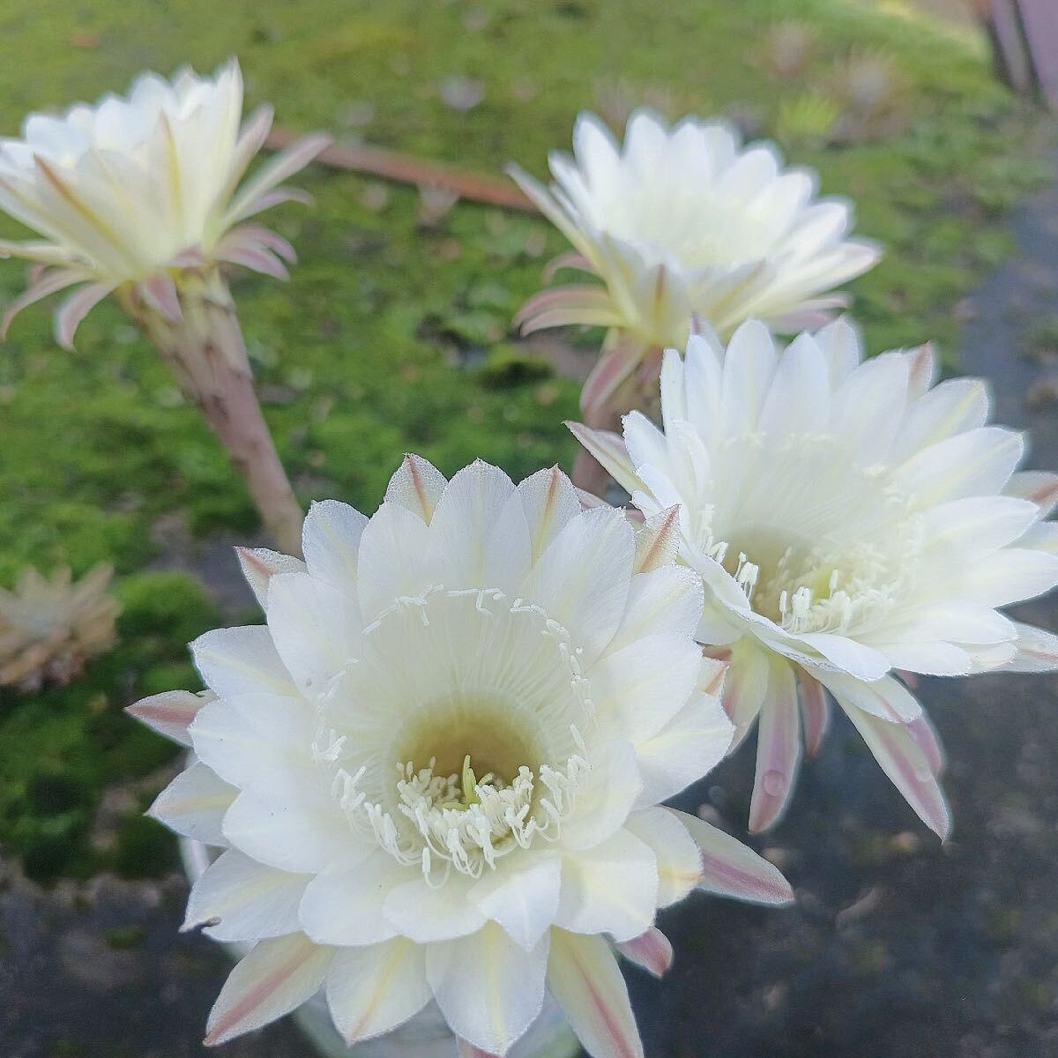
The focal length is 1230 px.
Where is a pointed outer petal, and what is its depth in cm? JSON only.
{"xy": [777, 749], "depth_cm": 29.2}
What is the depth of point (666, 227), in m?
0.377
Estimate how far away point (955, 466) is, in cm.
30.5
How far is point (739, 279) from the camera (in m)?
0.334
